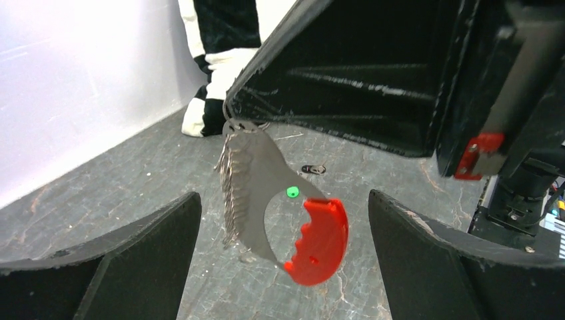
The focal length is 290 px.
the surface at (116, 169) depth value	60.3 cm
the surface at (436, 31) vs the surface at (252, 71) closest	The surface at (436, 31)
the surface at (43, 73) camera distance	53.6 cm
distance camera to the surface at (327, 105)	10.4 cm
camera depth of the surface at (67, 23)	53.8 cm
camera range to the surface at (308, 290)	40.3 cm
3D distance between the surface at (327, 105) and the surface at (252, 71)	2.9 cm
